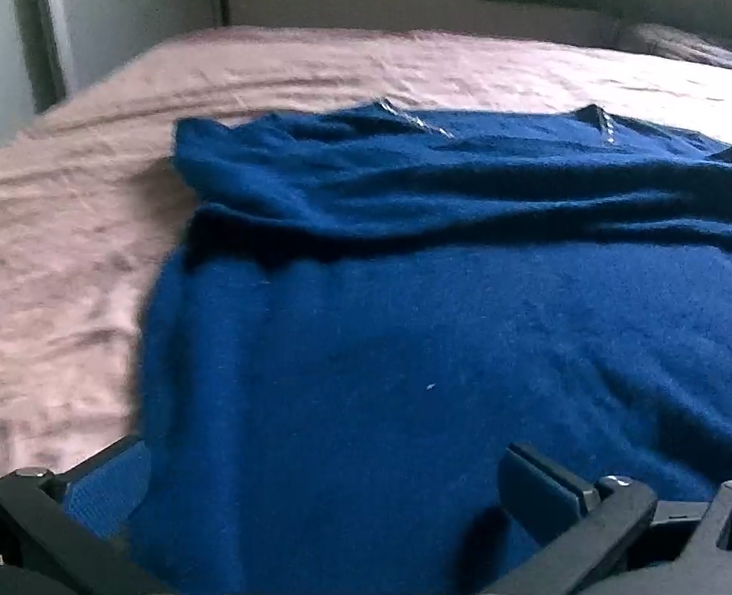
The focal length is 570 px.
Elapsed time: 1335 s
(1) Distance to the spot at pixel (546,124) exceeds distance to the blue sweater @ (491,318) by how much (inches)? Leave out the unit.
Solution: 8.2
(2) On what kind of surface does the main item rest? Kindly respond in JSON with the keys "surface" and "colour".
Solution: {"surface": "wrinkled cloth", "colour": "light pink"}
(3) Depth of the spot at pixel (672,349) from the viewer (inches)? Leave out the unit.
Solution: 8.0
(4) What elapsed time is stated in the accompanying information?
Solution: The stated elapsed time is 1335 s.
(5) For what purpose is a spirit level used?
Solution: A spirit level is used to check whether a surface is perfectly horizontal or vertical.
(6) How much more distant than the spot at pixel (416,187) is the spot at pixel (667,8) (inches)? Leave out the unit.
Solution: 39.6
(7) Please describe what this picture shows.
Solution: The picture shows a blue garment or piece of fabric, folded over near its far edge, lying on a light pinkish cloth surface with dark gripper fingers visible at the bottom.
